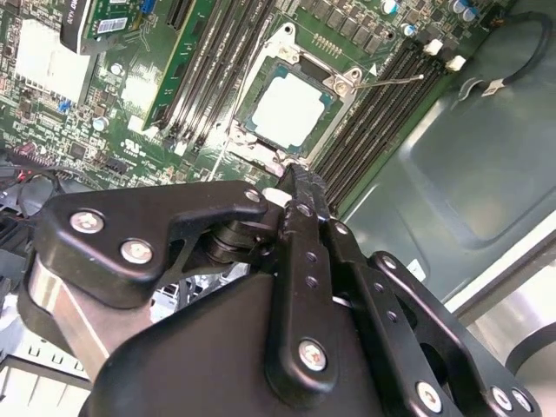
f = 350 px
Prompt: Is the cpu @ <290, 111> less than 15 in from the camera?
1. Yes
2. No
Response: 1. Yes

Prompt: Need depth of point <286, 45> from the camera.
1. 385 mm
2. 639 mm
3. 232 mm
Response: 3. 232 mm

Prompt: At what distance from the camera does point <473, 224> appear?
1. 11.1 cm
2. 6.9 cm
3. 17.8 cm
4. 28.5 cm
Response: 3. 17.8 cm

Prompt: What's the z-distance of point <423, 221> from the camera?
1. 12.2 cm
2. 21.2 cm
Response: 2. 21.2 cm

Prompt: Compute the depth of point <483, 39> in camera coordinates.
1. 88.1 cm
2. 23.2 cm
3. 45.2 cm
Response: 2. 23.2 cm

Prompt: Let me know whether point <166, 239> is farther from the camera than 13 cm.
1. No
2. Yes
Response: 1. No

